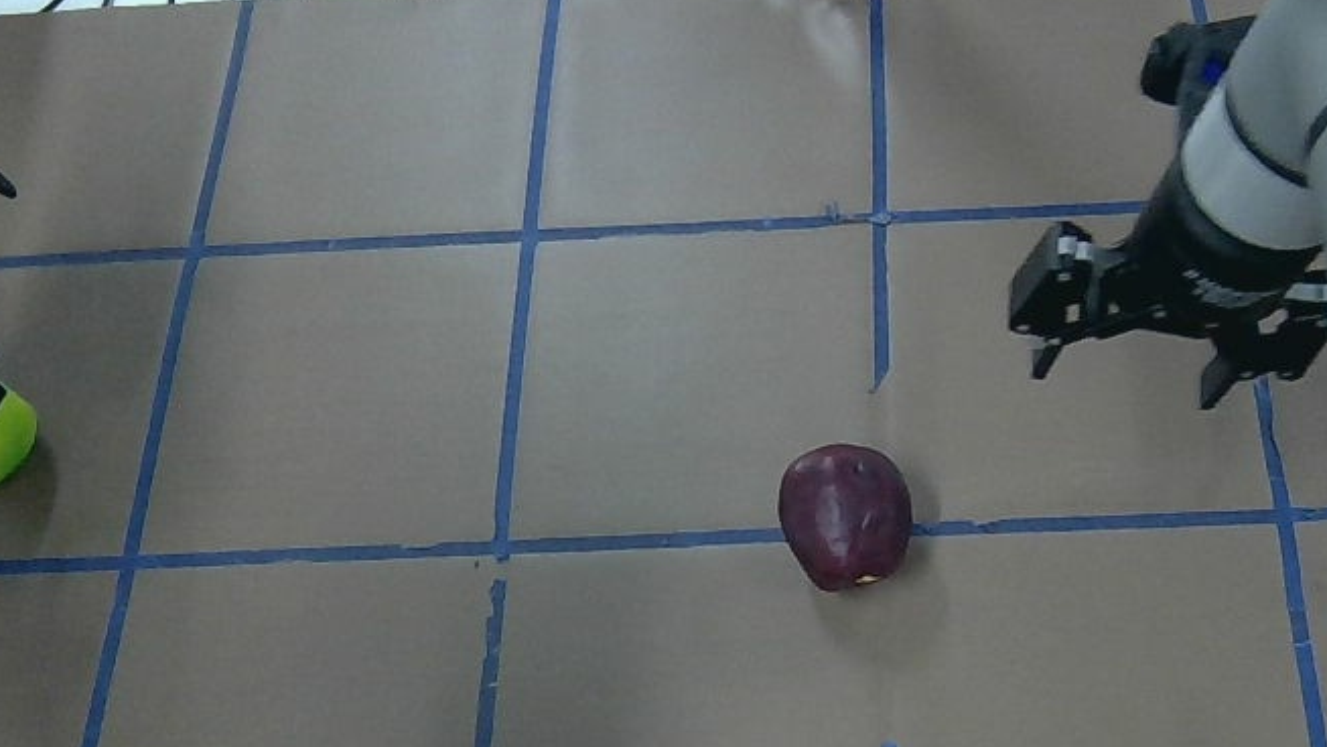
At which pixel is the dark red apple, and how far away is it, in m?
(845, 510), 0.816 m
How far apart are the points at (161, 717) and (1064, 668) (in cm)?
54.8
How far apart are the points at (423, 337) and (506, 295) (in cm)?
6.3
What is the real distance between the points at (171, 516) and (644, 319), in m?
0.33
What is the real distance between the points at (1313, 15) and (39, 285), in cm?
89.7
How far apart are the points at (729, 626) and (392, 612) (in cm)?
21.1
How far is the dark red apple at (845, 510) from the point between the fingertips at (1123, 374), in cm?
17.8
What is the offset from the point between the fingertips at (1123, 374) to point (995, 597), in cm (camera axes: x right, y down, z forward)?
-5.5, 12.1, 12.0
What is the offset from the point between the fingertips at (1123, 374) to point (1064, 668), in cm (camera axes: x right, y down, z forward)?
-1.7, 16.2, 9.5
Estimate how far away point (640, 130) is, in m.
1.03
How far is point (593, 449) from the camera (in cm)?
92.1
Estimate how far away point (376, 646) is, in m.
0.87
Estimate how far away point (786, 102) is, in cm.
103.4
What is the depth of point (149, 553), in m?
0.91
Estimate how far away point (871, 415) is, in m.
0.92
